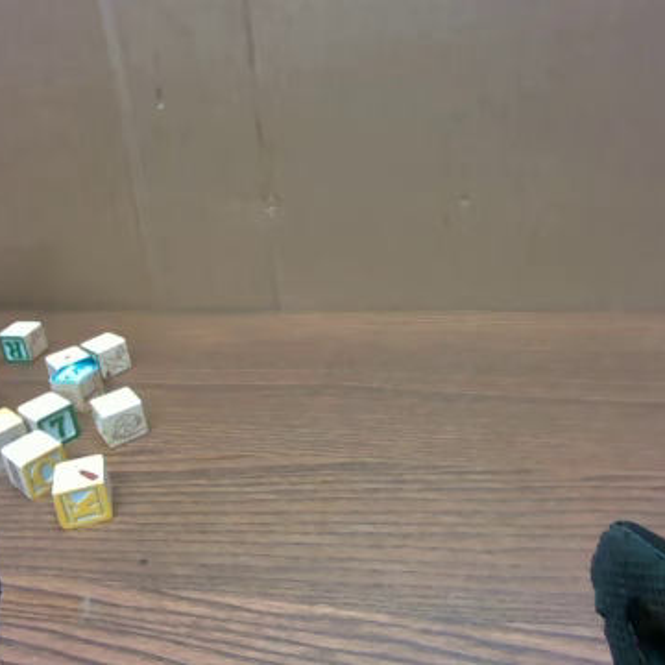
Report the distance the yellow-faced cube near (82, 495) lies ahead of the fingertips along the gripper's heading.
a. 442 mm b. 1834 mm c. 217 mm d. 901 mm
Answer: c
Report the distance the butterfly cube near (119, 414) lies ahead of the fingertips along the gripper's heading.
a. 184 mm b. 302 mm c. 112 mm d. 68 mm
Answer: b
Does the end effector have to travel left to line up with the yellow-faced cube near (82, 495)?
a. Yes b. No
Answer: a
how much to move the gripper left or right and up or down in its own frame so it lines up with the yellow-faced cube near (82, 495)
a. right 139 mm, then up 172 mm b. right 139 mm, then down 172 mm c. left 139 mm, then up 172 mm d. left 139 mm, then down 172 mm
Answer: d
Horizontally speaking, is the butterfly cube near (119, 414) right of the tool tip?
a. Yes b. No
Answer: b
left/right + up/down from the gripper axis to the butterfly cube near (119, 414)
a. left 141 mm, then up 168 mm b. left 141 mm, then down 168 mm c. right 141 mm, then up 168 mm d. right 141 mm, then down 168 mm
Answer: b
